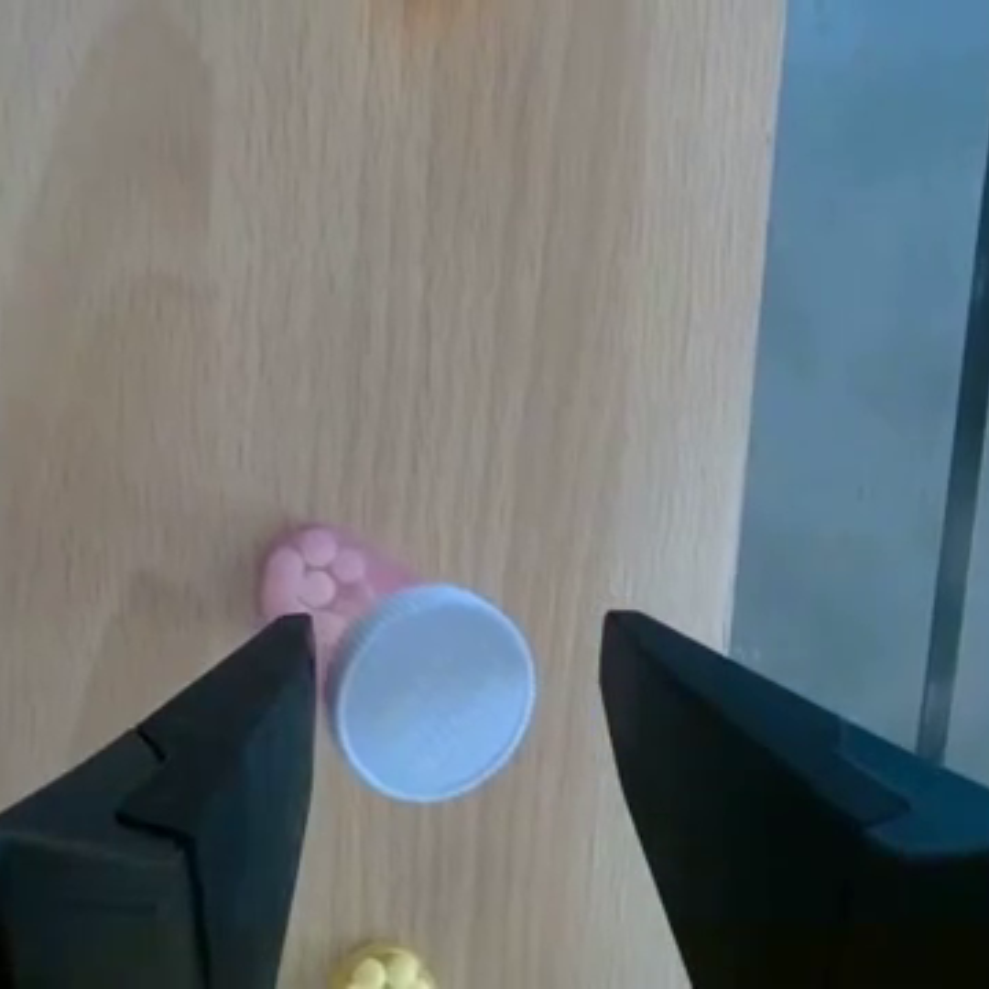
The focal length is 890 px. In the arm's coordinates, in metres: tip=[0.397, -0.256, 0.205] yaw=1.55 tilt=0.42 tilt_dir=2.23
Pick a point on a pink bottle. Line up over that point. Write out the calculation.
Pink bottle: pixel (429, 685)
Going straight down, the gripper lands at: (472, 645)
Gap right in the picture ≈ -0.006 m
Gap up in the picture ≈ -0.004 m
Picture right, in the arm's axes = (cos(yaw), sin(yaw)) = (cos(1.55), sin(1.55)) = (0.021, 1.000)
Picture up, in the arm's axes = (-sin(yaw), cos(yaw)) = (-1.000, 0.021)
Move = gap right × picture right + gap up × picture up = -0.006 × (0.021, 1.000) + (-0.004) × (-1.000, 0.021) = (0.004, -0.006) m
Target = tip + move = (0.397, -0.256) + (0.004, -0.006) = (0.401, -0.262) m
Length of the move = √(0.004² + (-0.006)²) = 0.007 m
Lined up before moving (within 0.02 m)? 0.007 < 0.02, so yes
